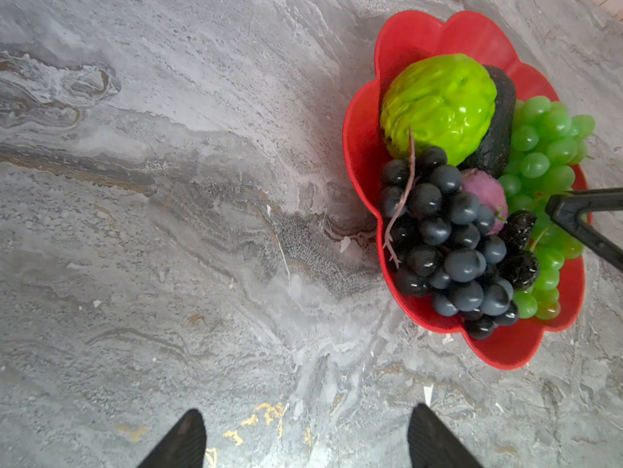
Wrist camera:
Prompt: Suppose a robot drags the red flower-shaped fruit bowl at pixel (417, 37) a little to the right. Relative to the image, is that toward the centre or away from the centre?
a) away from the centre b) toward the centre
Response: a

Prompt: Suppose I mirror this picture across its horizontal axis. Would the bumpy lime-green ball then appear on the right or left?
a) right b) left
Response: a

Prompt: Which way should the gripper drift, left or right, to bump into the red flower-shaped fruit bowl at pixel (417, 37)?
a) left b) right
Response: b

